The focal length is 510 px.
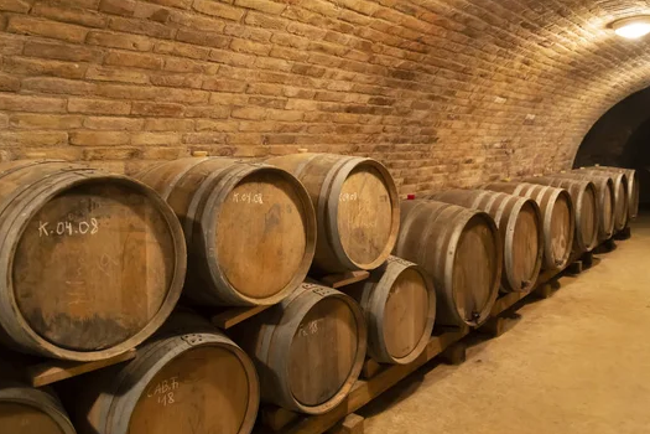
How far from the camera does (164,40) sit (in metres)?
2.70

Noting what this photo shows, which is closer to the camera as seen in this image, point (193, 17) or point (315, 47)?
point (193, 17)

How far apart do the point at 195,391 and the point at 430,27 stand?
3.31 m

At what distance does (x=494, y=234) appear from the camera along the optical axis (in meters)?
4.09

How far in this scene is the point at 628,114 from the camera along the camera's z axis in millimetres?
10922

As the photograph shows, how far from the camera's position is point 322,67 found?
3715mm

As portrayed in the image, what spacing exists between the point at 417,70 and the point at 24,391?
394cm

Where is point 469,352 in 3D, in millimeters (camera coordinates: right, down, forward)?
(1181, 1105, 4145)

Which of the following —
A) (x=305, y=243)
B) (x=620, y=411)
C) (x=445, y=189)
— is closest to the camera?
(x=305, y=243)

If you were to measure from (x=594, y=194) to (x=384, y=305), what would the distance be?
476cm

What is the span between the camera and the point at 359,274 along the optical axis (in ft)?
9.86

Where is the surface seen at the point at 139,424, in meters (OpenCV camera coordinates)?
(-0.71, 0.79, 1.93)

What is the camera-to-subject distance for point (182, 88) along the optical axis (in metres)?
2.98

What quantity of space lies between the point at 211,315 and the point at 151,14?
1.53 meters

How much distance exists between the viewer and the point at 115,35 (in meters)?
2.51

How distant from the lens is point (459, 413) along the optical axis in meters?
3.24

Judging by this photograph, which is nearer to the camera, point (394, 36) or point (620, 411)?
point (620, 411)

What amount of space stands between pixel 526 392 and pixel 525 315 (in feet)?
5.44

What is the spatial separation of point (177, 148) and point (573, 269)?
5392 mm

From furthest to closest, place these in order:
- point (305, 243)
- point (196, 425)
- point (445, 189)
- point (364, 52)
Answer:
1. point (445, 189)
2. point (364, 52)
3. point (305, 243)
4. point (196, 425)

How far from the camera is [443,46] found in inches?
177

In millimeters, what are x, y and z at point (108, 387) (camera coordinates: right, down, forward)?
(-816, 641, 1909)

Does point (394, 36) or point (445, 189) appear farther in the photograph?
point (445, 189)
